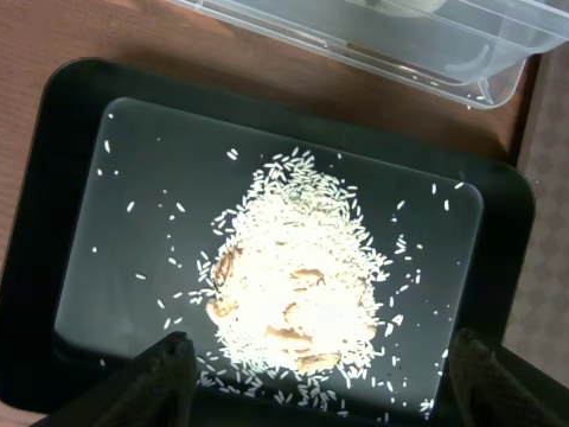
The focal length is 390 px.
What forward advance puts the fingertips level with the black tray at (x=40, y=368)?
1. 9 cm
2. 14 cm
1. 9 cm
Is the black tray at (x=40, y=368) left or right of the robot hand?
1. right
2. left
2. left
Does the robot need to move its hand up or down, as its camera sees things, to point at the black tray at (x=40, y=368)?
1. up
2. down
2. down
